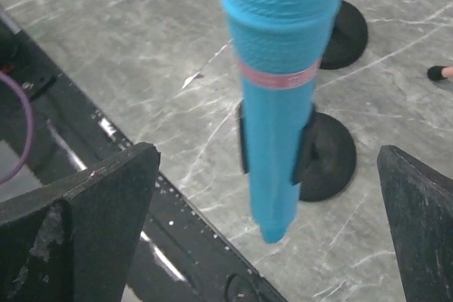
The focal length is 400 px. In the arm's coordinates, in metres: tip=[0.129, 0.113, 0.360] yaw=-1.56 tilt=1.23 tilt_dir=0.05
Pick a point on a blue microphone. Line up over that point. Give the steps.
Blue microphone: pixel (279, 50)
Where the gripper would land: (286, 184)
Offset right in the picture ≈ 0.007 m
Offset up in the picture ≈ 0.035 m
Picture right, in the arm's axes = (cos(yaw), sin(yaw)) = (cos(-1.56), sin(-1.56)) = (0.011, -1.000)
Picture up, in the arm's axes = (-sin(yaw), cos(yaw)) = (1.000, 0.011)
Move = offset right * picture right + offset up * picture up = 0.007 * (0.011, -1.000) + 0.035 * (1.000, 0.011) = (0.035, -0.007) m
Goal = tip + move = (0.129, 0.113) + (0.035, -0.007) = (0.164, 0.106) m
Distance to move = sqrt(0.035^2 + (-0.007)^2) = 0.036 m
Lined up already (within 0.02 m)? 0.036 >= 0.02, so no
